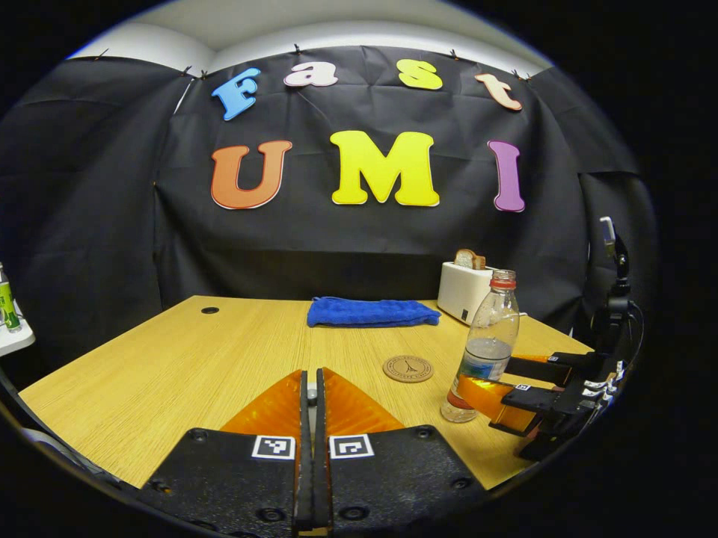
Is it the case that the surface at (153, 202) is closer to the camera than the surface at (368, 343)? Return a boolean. false
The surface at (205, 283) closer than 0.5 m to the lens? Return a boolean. false
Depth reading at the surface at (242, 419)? 0.079 m
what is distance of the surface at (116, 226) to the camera 0.480 m
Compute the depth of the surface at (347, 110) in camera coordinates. 0.678 m
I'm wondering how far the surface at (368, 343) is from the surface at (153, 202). 0.939 m
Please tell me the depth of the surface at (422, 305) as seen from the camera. 0.667 m
